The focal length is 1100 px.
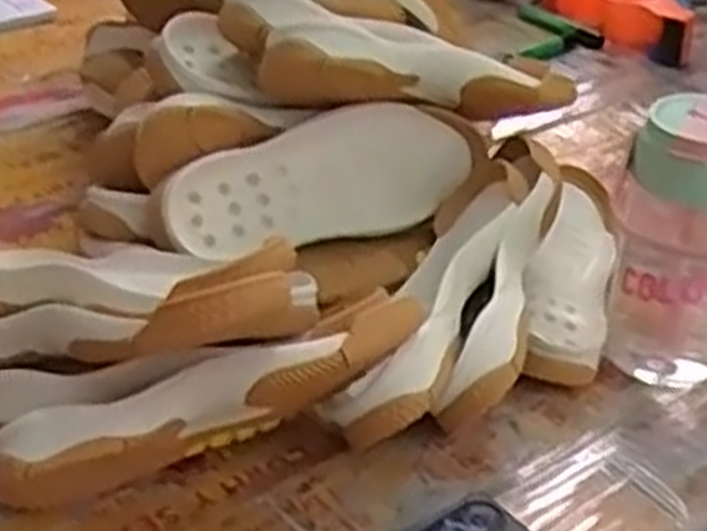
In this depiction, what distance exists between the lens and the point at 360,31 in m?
0.749

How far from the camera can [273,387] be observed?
1.976ft

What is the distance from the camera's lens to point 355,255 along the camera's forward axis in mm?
770

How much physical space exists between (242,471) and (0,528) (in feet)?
0.457

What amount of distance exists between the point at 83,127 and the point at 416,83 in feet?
1.303

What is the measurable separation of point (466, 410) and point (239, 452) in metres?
0.142

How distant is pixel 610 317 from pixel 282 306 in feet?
0.984

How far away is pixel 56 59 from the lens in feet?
4.328

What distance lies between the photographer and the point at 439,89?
793mm

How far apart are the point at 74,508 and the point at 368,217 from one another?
31.8 centimetres

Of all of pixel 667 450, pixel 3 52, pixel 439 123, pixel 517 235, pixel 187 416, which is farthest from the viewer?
pixel 3 52

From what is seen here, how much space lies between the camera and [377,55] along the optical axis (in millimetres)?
754

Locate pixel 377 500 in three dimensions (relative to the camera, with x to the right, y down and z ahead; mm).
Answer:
(14, 137, 638)

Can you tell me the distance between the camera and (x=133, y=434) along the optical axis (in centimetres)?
58.9

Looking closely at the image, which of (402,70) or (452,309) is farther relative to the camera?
(402,70)

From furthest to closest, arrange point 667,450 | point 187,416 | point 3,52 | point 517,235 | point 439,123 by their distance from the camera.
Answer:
point 3,52
point 439,123
point 517,235
point 667,450
point 187,416

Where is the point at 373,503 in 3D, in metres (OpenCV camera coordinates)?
(0.012, 0.138, 0.637)

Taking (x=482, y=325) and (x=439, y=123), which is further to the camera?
(x=439, y=123)

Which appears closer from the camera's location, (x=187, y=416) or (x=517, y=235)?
(x=187, y=416)

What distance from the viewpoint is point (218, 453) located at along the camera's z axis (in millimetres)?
670

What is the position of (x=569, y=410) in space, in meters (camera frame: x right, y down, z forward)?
(0.143, 0.096, 0.722)

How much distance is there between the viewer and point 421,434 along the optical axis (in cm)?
68.2

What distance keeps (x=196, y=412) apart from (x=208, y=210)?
199 millimetres
